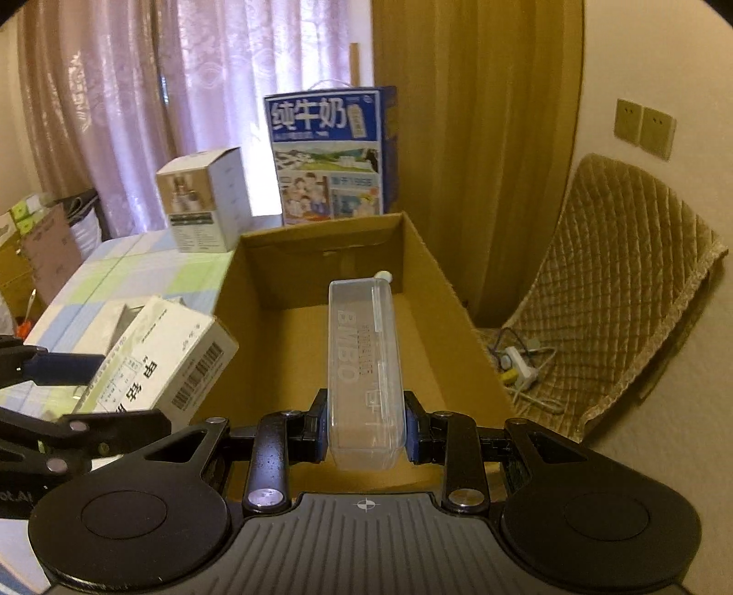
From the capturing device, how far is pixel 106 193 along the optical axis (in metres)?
1.292

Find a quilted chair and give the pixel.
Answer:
[614, 284]

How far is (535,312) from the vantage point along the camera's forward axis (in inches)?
32.15

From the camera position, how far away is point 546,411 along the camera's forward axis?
67.6 centimetres

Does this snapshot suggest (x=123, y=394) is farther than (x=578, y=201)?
No

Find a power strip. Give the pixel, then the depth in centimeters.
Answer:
[522, 366], 72.9 centimeters

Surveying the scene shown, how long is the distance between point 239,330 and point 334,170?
353 mm

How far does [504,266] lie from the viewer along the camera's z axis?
0.877 metres

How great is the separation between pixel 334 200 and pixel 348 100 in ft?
0.622

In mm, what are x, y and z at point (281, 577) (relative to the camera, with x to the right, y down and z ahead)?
(-12, 38, 38)

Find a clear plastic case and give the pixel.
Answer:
[364,362]

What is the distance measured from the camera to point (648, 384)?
49.4 centimetres

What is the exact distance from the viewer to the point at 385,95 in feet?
1.493

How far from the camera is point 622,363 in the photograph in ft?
1.614

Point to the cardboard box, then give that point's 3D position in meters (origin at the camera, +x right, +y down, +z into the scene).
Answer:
(440,311), at (0.073, -0.005, 0.325)

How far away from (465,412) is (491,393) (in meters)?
0.061

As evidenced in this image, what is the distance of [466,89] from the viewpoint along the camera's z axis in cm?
57.4

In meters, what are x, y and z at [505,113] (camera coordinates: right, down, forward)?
(0.306, -0.446, 0.608)

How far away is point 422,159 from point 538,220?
361mm

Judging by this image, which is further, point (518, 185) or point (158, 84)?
point (158, 84)

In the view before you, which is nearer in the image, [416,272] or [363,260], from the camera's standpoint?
[416,272]
